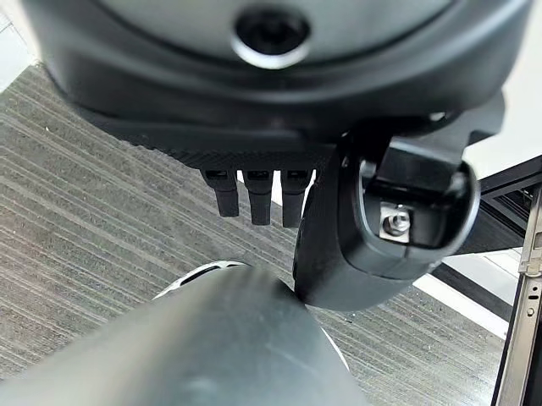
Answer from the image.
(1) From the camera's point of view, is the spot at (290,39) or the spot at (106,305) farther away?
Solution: The spot at (106,305)
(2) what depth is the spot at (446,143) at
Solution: 51 mm
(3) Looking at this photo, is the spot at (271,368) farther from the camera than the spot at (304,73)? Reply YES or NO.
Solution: YES
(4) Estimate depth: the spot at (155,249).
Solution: 566 mm
